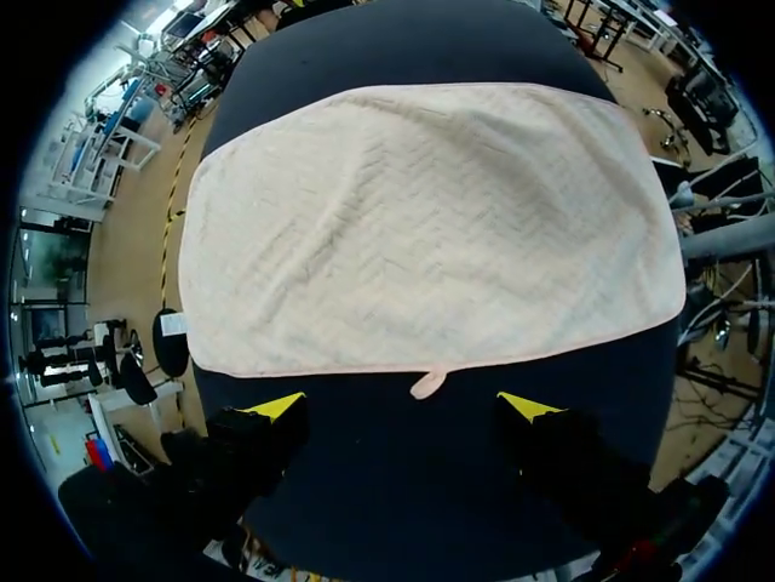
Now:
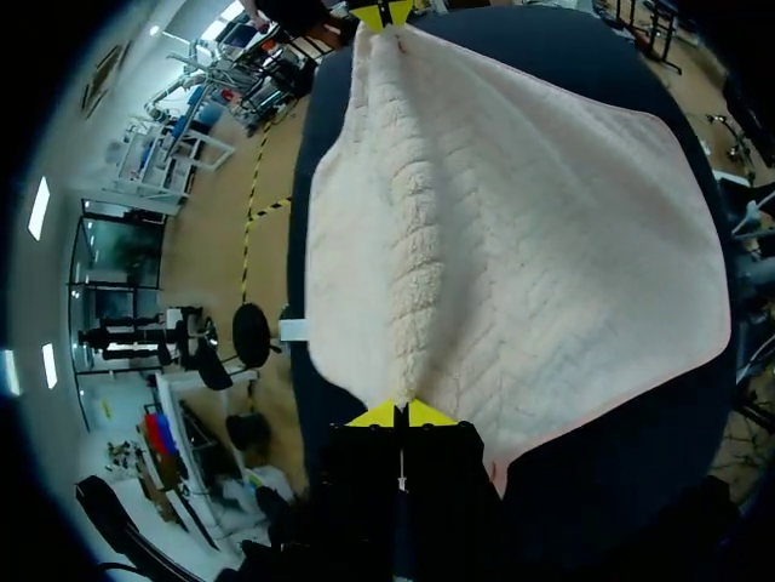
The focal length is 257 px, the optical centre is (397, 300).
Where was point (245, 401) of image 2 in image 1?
[176, 416]
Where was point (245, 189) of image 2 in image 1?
[166, 189]
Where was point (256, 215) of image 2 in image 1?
[174, 215]
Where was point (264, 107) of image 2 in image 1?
[192, 101]
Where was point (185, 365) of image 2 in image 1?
[116, 384]
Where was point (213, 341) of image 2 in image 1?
[139, 355]
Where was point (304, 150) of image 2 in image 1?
[210, 135]
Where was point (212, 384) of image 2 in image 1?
[140, 400]
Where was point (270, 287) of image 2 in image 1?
hidden
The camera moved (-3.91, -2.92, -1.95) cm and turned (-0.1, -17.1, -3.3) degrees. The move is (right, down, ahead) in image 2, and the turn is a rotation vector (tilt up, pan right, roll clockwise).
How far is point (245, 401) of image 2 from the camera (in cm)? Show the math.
Same point in image 1: (176, 416)
Lens distortion: too large to triangulate
Depth by eye: about 149.1 cm
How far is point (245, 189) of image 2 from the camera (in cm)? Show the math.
Same point in image 1: (166, 189)
Lens distortion: too large to triangulate
Depth by eye: about 162.1 cm
